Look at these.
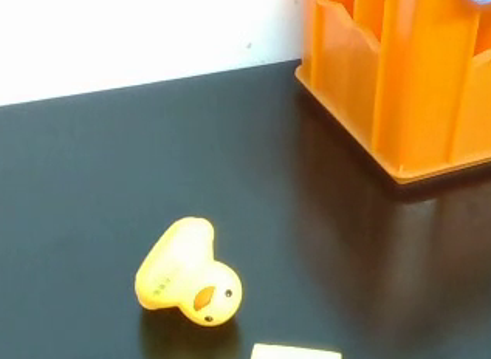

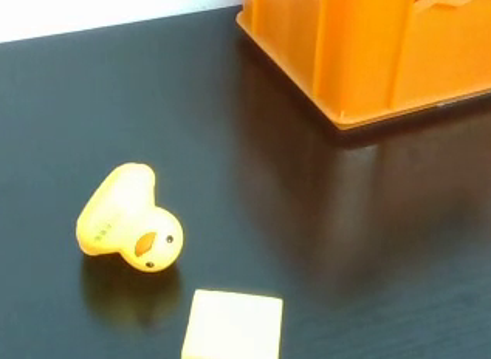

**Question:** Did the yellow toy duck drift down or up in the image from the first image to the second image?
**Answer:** up

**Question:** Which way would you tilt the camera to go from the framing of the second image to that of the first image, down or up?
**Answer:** up

